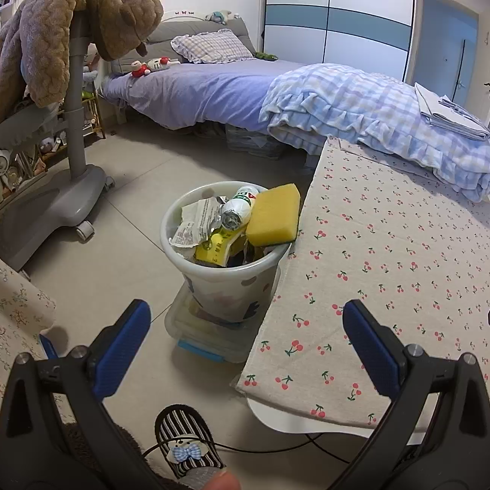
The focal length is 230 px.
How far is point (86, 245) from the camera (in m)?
0.66
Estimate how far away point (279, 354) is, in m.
0.19
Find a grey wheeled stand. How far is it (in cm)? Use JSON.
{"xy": [62, 203], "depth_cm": 63.6}
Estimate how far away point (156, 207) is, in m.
0.80
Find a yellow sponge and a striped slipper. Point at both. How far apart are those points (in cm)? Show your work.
Yellow sponge: pixel (275, 213), depth ≈ 28.5 cm
Striped slipper: pixel (176, 421), depth ≈ 32.9 cm
Gap in the image plane ≈ 42.1 cm
Depth gap = 32.9 - 28.5 = 4.4 cm
Total distance = sqrt(gap in the image plane^2 + depth gap^2) = sqrt(42.1^2 + 4.4^2) = 42.3 cm
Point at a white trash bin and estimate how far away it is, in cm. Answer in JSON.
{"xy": [233, 293], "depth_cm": 30.7}
